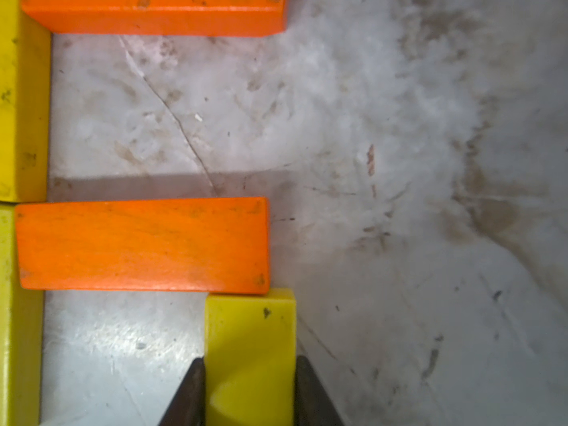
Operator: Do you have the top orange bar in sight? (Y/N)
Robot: Y
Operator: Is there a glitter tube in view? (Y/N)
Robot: N
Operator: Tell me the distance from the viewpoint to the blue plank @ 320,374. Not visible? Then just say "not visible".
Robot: not visible
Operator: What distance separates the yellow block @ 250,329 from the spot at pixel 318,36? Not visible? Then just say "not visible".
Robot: Approximately 92 millimetres
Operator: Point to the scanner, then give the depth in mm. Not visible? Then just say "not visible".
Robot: not visible
